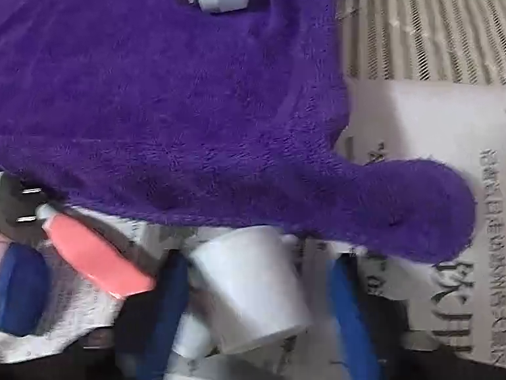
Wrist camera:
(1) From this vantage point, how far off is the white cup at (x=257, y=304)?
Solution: 10.4 cm
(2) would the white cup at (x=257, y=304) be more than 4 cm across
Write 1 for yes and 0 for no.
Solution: 0
